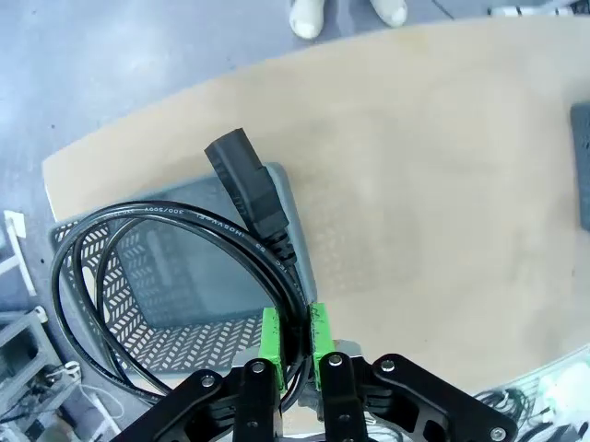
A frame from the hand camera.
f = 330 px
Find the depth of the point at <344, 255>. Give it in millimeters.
439 millimeters
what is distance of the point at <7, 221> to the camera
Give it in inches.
61.0 inches
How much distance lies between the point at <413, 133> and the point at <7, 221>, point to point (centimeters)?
227.9 centimeters
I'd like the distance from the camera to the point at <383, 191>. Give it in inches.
16.2 inches
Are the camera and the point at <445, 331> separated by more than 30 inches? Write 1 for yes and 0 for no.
0
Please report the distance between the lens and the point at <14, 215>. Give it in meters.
1.537 meters
